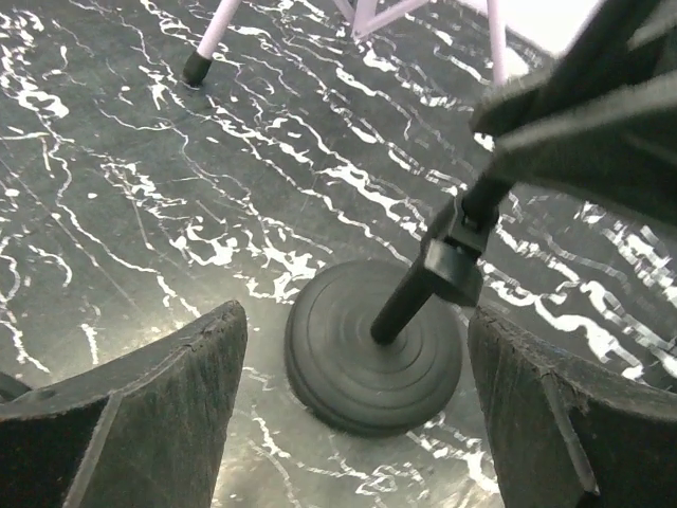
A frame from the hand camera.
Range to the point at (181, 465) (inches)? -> I'd estimate 3.9 in.
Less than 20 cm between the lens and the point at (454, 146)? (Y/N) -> N
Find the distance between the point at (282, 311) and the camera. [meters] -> 0.298 m, roughly.
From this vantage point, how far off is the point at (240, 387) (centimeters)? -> About 26.4 cm.
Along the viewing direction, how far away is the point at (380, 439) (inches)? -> Somewhere near 10.2 in.
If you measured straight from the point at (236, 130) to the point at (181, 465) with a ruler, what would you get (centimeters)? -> About 33.5 cm, straight-line.
